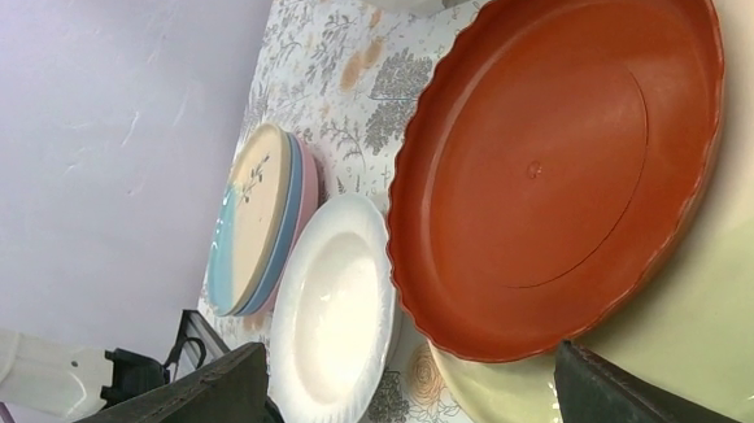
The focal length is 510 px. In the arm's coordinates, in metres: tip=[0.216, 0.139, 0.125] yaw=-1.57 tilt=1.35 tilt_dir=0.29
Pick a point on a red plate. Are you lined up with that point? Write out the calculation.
Red plate: pixel (552, 165)
Going straight down, the gripper lands at: (566, 377)
Offset right in the picture ~ 0.006 m (measured parallel to the ground, though from here the point appears left of the landing spot)
Offset up in the picture ~ 0.088 m
Picture right, in the arm's axes = (cos(yaw), sin(yaw)) = (cos(-1.57), sin(-1.57)) = (0.001, -1.000)
Picture up, in the arm's axes = (-sin(yaw), cos(yaw)) = (1.000, 0.001)
Move = offset right * picture right + offset up * picture up = 0.006 * (0.001, -1.000) + 0.088 * (1.000, 0.001) = (0.088, -0.006) m
New position = tip + move = (0.216, 0.139) + (0.088, -0.006) = (0.304, 0.133) m
Length of the move = sqrt(0.088**2 + (-0.006)**2) = 0.088 m
Lined up (within 0.02 m)? 0.088 >= 0.02, so no
